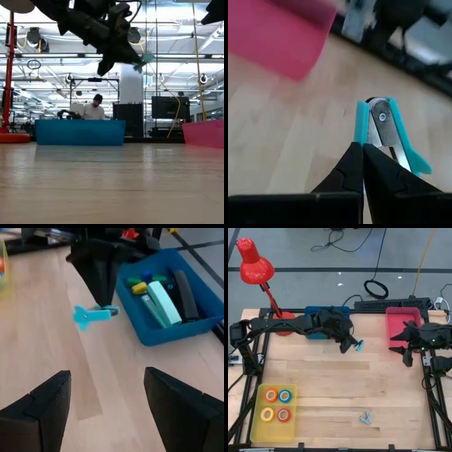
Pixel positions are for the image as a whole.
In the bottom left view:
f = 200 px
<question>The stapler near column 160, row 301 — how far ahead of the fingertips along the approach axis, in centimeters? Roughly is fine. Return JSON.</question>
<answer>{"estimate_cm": 36}</answer>
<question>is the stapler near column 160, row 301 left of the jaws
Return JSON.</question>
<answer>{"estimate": false}</answer>
